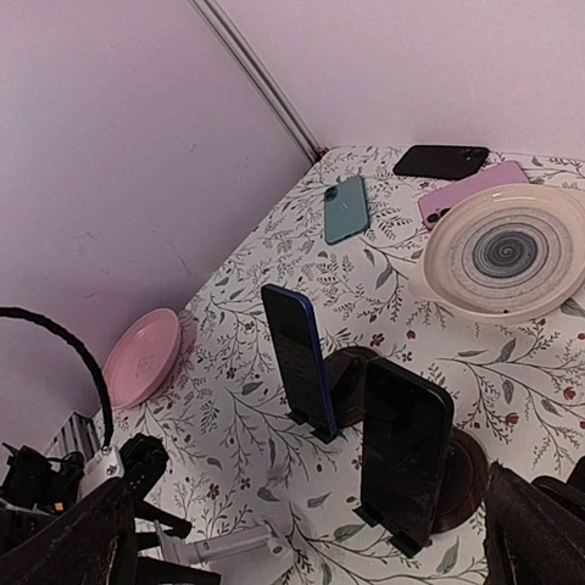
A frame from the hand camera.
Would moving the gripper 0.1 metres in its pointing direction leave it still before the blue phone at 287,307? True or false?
true
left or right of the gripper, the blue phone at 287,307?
Left, I think.
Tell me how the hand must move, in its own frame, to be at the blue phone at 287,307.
The gripper should go 0.015 metres left, 0.073 metres down and 0.245 metres forward.
